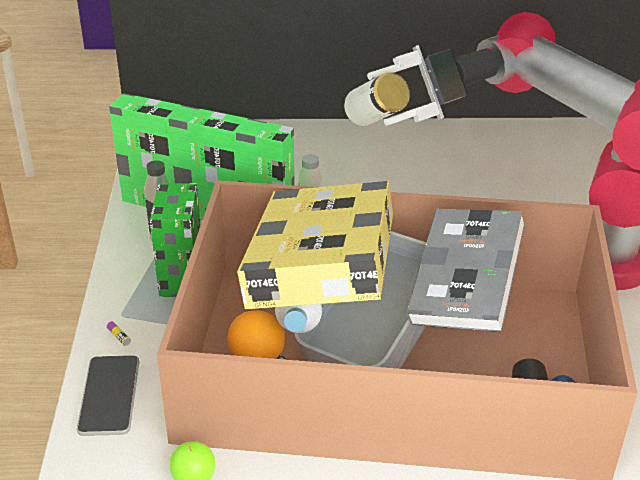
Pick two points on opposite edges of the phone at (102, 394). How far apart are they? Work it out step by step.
Actual size ≈ 7.2 cm
Edge pixels: (84, 392), (133, 398)
Size in pixels = √((133 - 84)² + (398 - 392)²) = 49 px
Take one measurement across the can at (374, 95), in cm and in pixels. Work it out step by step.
Actual size ≈ 6.2 cm
Edge pixels: (368, 82), (385, 116)
Size in pixels = √((385 - 368)² + (116 - 82)²) = 38 px
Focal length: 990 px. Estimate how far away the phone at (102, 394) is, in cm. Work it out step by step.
Depth = focal length · actual size / size in pixels = 990 · 7.2 / 49 = 145.5 cm
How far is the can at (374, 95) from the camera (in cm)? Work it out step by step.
Depth = focal length · actual size / size in pixels = 990 · 6.2 / 38 = 161.5 cm
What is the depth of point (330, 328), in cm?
148.4
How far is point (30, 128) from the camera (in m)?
3.308
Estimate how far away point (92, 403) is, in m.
1.408
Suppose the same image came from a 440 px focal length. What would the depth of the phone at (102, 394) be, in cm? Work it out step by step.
Depth = focal length · actual size / size in pixels = 440 · 7.2 / 49 = 64.7 cm
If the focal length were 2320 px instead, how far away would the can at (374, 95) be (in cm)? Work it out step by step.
Depth = focal length · actual size / size in pixels = 2320 · 6.2 / 38 = 378.5 cm
